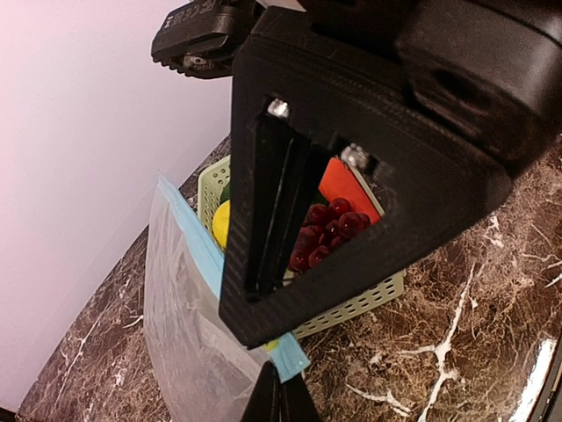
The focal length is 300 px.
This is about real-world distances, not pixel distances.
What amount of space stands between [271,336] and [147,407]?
1.285ft

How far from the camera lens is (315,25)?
51 mm

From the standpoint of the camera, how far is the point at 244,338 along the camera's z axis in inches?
3.19

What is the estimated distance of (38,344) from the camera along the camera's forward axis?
500mm

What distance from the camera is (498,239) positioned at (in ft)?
0.885

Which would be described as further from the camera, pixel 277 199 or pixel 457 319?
pixel 457 319

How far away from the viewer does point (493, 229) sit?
27.9 centimetres

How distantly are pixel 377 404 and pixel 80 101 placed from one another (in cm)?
67.6

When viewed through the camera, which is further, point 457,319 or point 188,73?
point 457,319

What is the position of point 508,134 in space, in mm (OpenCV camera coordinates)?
(29, -9, 28)

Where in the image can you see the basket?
(351,303)

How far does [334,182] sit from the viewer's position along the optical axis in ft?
1.030

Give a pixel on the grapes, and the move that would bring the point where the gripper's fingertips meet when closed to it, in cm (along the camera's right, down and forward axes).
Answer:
(325, 233), offset (4.0, -3.7, 15.1)

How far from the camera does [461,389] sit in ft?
0.665

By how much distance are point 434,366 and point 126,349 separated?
43.9cm

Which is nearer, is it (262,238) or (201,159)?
(262,238)

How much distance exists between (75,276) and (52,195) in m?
0.184

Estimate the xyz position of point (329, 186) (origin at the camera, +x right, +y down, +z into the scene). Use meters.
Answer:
(0.059, -0.027, 0.313)

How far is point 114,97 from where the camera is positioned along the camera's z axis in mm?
534
